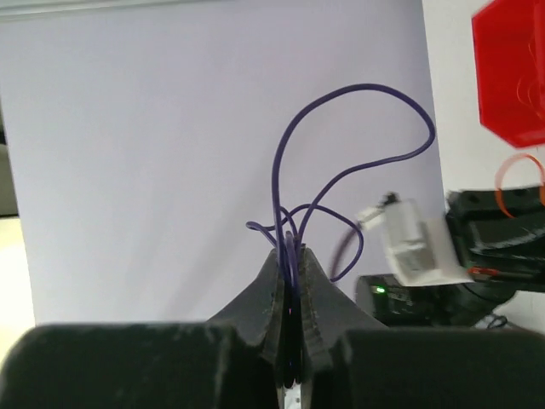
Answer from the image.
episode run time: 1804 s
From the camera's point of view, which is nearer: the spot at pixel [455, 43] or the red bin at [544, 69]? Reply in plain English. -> Going with the red bin at [544, 69].
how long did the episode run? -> The episode ran for 1804 s.
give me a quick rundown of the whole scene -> The dark gripper at the bottom is holding a looped purple cord over a plain pale surface. On the right there's a blurry black and white mechanism that looks like another robot gripper, with an orange loop on it. A red container sits in the top right corner.
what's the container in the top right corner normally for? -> It's normally used for holding or sorting small items.
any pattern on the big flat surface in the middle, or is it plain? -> Plain, no pattern
